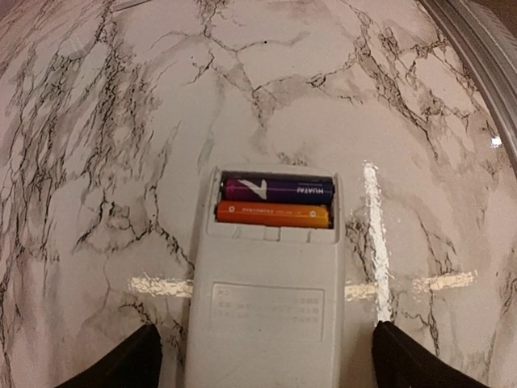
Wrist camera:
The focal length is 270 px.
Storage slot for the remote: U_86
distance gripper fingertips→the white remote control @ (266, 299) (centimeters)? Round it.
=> About 2 cm from the white remote control @ (266, 299).
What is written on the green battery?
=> There is no green battery; one is purple and the other is orange.
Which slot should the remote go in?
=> The remote should go in slot U_86.
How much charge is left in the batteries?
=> I can't tell the remaining charge from a photo.
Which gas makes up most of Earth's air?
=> Nitrogen.
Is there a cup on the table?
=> No, there isn't.
